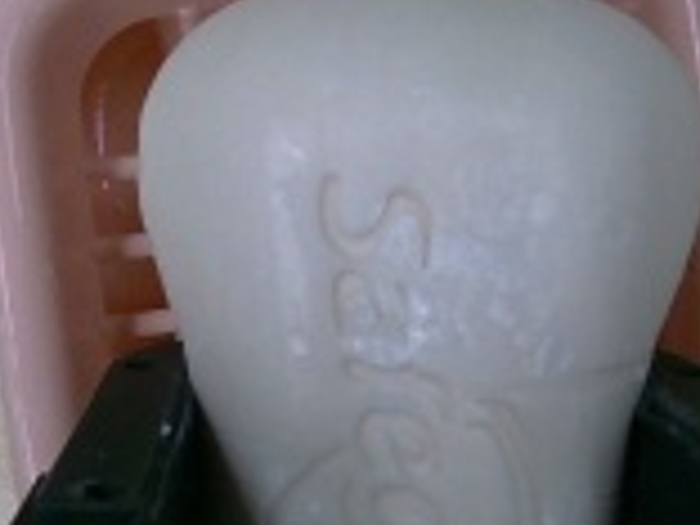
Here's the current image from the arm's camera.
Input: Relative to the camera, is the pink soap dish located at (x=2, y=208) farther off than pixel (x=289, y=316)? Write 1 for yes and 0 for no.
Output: 1
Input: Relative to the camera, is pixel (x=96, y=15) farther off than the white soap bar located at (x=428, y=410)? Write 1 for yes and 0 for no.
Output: 1
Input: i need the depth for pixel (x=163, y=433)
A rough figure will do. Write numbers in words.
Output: Eight centimetres.
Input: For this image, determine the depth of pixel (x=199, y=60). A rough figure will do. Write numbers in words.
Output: Eight centimetres.
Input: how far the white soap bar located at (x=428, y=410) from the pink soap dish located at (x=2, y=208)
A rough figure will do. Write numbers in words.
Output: Five centimetres.
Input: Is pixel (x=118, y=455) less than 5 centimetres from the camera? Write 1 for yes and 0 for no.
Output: 0
